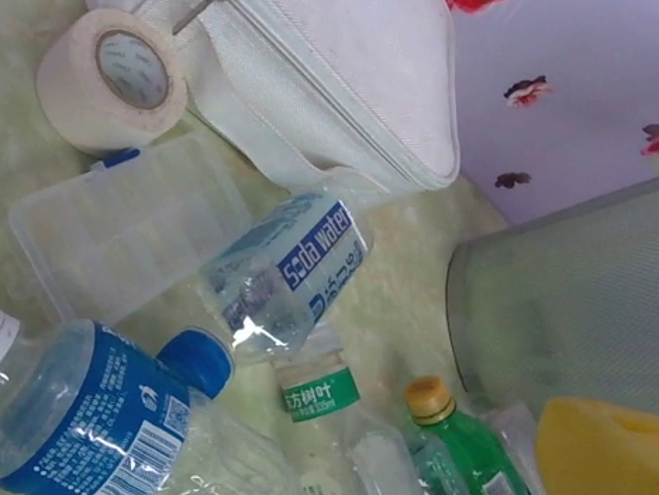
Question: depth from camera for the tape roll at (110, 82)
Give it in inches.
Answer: Relative to the camera, the tape roll at (110, 82) sits at a depth of 10 inches.

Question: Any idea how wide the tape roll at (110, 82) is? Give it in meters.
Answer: In reality, the tape roll at (110, 82) is 0.07 meters wide.

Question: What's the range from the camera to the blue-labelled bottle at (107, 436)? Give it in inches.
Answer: Looking through the camera, the blue-labelled bottle at (107, 436) is about 7 inches away.

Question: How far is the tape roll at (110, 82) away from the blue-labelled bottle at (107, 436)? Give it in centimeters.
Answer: As the crow flies, the tape roll at (110, 82) to the blue-labelled bottle at (107, 436) is 16 centimeters.

